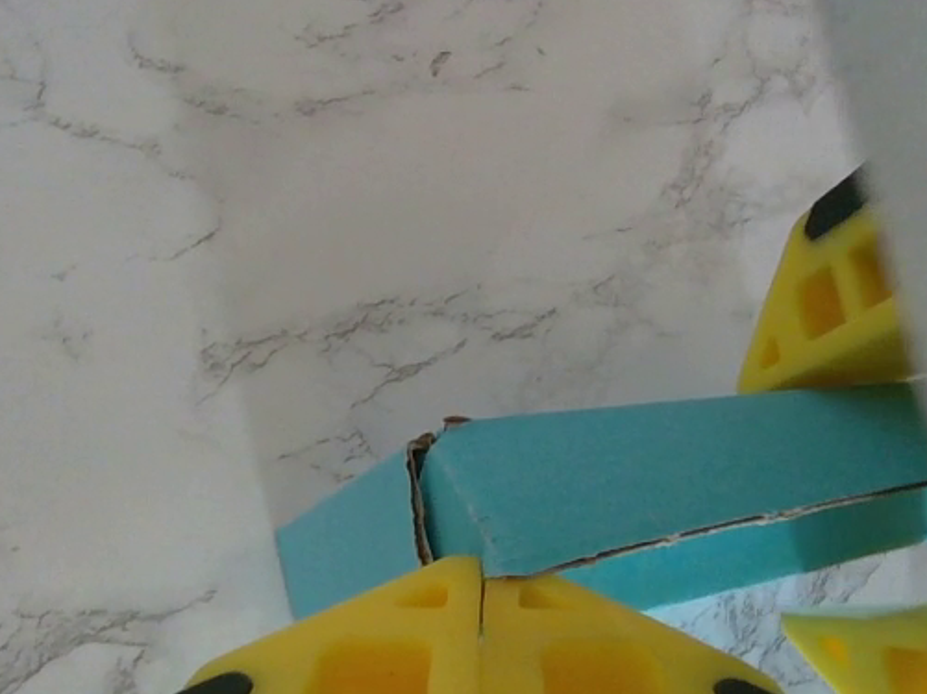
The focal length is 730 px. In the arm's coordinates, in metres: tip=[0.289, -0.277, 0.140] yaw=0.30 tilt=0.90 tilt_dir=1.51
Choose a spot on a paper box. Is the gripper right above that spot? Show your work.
Paper box: pixel (681, 470)
Going straight down, the gripper lands at: (305, 602)
Gap right in the image ~ 0.025 m
Gap up in the image ~ 0.017 m
Image right, in the arm's axes = (cos(yaw), sin(yaw)) = (cos(0.30), sin(0.30)) = (0.955, 0.296)
Image up, in the arm's axes = (-sin(yaw), cos(yaw)) = (-0.296, 0.955)
Move = gap right * image right + gap up * image up = 0.025 * (0.955, 0.296) + 0.017 * (-0.296, 0.955) = (0.019, 0.024) m
Goal = tip + move = (0.289, -0.277) + (0.019, 0.024) = (0.308, -0.253) m
Length of the move = sqrt(0.019**2 + 0.024**2) = 0.031 m
Lined up (within 0.02 m)? 0.031 >= 0.02, so no
